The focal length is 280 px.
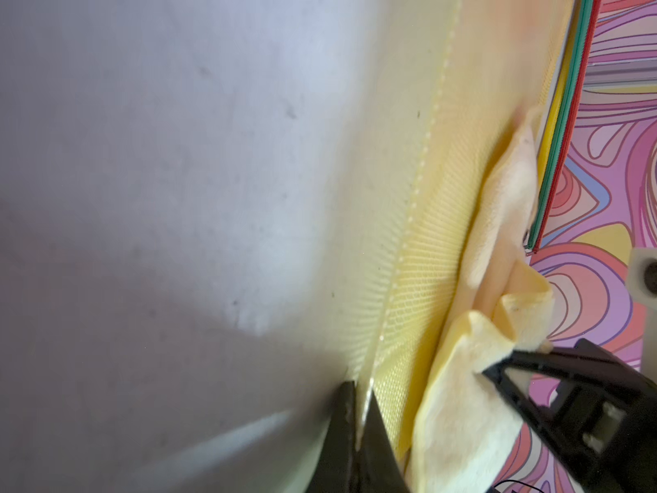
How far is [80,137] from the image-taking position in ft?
0.119

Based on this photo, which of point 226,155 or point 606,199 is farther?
point 606,199

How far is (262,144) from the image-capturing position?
0.047m

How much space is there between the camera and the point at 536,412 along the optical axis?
166mm

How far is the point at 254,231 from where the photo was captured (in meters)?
0.052

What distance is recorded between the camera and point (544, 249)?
2.046 ft

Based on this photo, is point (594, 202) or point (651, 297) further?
point (594, 202)

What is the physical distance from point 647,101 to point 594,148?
114 millimetres

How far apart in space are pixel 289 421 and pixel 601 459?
19.0 cm

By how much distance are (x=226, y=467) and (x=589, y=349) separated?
218 millimetres

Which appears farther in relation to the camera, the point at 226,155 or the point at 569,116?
the point at 569,116

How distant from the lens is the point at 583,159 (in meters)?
0.582

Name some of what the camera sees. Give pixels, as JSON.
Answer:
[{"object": "document bag", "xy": [421, 263]}]

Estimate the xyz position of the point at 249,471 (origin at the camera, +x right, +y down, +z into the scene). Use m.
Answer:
(-0.019, 0.052, 0.071)

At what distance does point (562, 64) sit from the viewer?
28.2 centimetres

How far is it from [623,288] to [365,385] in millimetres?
754

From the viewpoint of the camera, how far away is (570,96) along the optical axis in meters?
0.291

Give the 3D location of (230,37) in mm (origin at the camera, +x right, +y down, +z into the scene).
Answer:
(-14, -28, 41)
